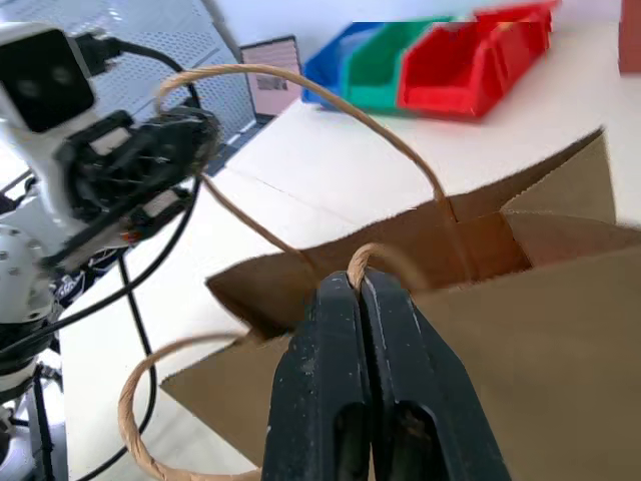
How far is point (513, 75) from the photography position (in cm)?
48.1

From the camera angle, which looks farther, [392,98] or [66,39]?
[392,98]

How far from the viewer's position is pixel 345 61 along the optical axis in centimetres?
60.5

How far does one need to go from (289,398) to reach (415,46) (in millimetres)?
541

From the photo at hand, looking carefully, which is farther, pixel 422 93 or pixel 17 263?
pixel 422 93

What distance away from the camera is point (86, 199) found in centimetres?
20.2

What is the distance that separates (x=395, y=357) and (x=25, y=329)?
290 mm

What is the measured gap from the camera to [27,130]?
7.42 inches

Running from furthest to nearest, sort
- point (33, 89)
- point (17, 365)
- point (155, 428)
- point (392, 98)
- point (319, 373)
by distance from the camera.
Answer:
point (392, 98)
point (155, 428)
point (17, 365)
point (33, 89)
point (319, 373)

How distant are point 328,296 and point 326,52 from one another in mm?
718

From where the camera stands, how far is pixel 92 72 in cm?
21.3

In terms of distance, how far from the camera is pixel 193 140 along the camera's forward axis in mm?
183

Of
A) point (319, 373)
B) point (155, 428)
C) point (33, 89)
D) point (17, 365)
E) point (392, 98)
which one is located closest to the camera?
point (319, 373)

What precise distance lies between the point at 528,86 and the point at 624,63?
9.3 centimetres

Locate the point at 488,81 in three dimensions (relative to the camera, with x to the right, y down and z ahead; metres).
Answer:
(0.203, -0.184, 0.458)

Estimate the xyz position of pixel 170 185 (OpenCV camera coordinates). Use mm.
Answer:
(-70, -26, 192)

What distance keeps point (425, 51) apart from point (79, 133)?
45.9cm

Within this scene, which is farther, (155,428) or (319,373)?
(155,428)

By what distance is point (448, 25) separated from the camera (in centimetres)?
53.6

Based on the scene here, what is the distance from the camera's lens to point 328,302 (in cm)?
7.8

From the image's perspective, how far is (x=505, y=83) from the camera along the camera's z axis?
476 mm

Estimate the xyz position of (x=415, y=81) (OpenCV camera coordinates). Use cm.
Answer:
(13.4, -21.0, 52.3)

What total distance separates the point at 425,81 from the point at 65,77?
45.6 cm
